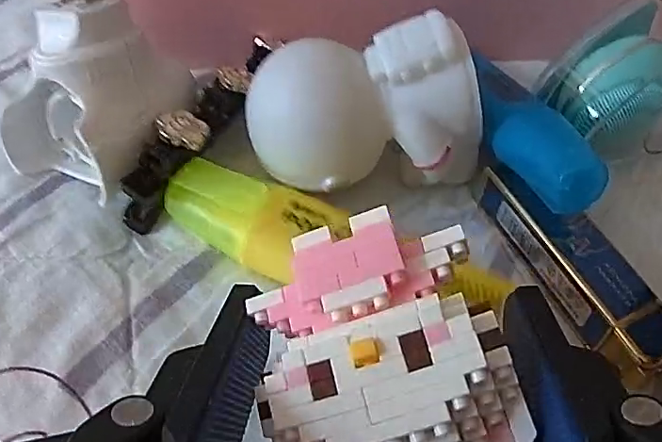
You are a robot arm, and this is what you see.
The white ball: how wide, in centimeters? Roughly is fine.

Roughly 4cm

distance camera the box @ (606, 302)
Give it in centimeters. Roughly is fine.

Roughly 14cm

